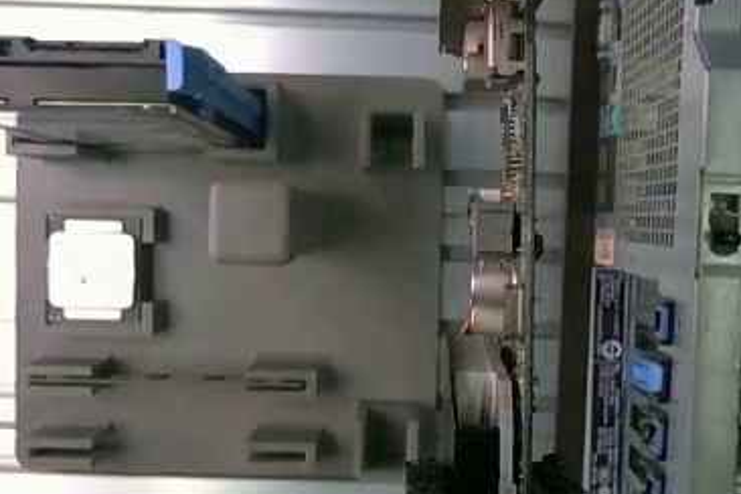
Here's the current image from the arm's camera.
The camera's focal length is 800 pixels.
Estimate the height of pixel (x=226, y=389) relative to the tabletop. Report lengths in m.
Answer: 0.018 meters.
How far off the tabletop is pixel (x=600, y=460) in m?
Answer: 0.000 meters.
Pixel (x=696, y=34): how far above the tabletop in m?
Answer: 0.143 meters.
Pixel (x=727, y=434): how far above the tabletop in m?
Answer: 0.155 meters.
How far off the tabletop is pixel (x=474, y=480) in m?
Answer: 0.279 meters.
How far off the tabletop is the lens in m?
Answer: 0.414 meters.
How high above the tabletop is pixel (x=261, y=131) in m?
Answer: 0.038 meters.
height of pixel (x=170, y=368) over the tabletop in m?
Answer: 0.000 meters.
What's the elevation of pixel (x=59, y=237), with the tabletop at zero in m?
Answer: 0.021 meters.
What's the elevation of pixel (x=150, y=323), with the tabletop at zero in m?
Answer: 0.016 meters.
